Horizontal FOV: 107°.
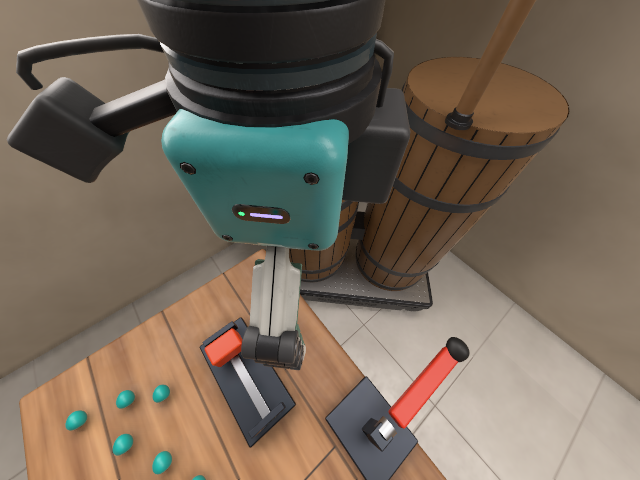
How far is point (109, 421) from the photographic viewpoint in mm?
397

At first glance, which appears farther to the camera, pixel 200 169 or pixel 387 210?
pixel 387 210

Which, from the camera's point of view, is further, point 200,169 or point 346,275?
point 346,275

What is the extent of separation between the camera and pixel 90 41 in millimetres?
68

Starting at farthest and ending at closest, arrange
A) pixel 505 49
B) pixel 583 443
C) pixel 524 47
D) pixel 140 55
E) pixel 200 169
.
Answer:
1. pixel 583 443
2. pixel 524 47
3. pixel 140 55
4. pixel 505 49
5. pixel 200 169

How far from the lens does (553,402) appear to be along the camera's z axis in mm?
1078

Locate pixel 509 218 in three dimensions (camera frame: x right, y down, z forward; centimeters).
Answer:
(89.2, -10.1, 111.3)

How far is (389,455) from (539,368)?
1271 mm

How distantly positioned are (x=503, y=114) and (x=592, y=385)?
145.0 cm

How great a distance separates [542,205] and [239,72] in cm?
132.7

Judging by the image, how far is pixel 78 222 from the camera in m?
0.861

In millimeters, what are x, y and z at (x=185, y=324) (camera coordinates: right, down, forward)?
(-276, 173, 485)

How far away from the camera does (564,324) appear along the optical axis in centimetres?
117.4

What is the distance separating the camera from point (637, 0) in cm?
59.2

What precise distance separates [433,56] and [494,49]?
824mm

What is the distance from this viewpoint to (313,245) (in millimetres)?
90

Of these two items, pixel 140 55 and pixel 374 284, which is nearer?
pixel 140 55

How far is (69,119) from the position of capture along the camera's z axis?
77 millimetres

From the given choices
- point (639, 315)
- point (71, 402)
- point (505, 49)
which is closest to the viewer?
point (505, 49)

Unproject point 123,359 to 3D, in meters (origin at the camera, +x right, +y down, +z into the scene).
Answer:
(-0.372, 0.226, 0.448)

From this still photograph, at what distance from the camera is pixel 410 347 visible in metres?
1.192

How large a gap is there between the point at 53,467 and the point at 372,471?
0.493 metres

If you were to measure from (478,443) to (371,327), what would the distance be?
613 mm
